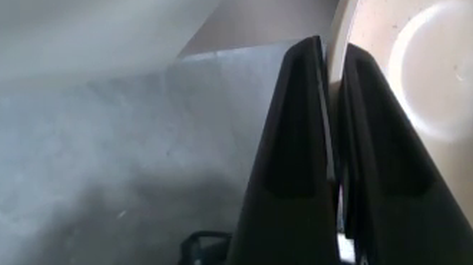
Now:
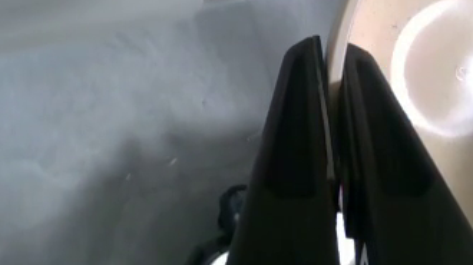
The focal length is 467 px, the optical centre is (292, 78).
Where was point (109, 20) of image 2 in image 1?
[87, 71]
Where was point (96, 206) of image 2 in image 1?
[53, 254]
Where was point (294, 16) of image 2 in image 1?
[258, 74]
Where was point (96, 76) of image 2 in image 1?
[65, 124]
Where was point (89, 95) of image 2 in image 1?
[56, 141]
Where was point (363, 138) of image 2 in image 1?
on the gripper
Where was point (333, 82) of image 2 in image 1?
on the gripper
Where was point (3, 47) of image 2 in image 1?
out of view
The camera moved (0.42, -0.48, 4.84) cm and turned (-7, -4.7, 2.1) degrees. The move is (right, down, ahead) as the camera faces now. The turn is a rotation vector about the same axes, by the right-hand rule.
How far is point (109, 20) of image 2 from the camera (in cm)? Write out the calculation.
In image 1: (87, 71)
Lens distortion: small
Corrected for the turn = (87, 71) rotated by (7, 4.7, -2.1) degrees = (129, 21)
Disparity in x = 129 - 109 = 20 px
Pixels from centre = 129 - 292 = -163 px
Depth = (focal length · move right - pixels from centre · move ahead) / disparity = (467 · 0.42 - (-163) · 4.84) / 20 = (196.14 - (-788.92)) / 20 = 985.06 / 20 = 49.3 cm
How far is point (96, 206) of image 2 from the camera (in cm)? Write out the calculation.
In image 1: (53, 254)
Lens distortion: small
Corrected for the turn = (53, 254) rotated by (7, 4.7, -2.1) degrees = (112, 194)
Disparity in x = 112 - 96 = 16 px
Pixels from centre = 112 - 292 = -180 px
Depth = (focal length · move right - pixels from centre · move ahead) / disparity = (467 · 0.42 - (-180) · 4.84) / 16 = (196.14 - (-871.2)) / 16 = 1067.34 / 16 = 66.7 cm
